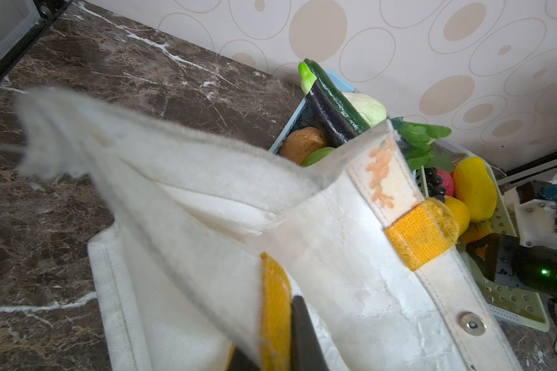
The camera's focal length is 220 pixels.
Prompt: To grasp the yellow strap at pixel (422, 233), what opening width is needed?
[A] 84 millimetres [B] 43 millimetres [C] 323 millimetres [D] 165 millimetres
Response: [B] 43 millimetres

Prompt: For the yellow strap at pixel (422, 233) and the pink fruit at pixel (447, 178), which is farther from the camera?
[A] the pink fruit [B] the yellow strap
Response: [A] the pink fruit

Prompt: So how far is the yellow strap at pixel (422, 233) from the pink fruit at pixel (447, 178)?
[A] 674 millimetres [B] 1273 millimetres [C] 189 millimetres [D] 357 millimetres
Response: [D] 357 millimetres

